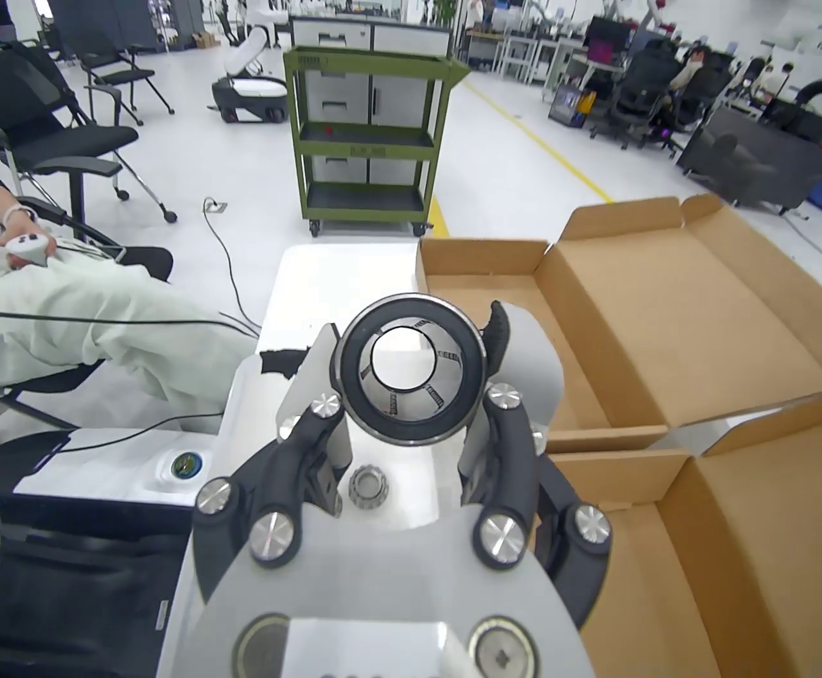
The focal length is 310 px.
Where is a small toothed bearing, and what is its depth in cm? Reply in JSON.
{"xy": [368, 486], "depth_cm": 29.1}
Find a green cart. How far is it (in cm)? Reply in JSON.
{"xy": [371, 141], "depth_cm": 140.7}
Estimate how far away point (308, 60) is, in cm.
110.1
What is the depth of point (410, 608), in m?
0.049
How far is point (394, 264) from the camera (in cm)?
53.3
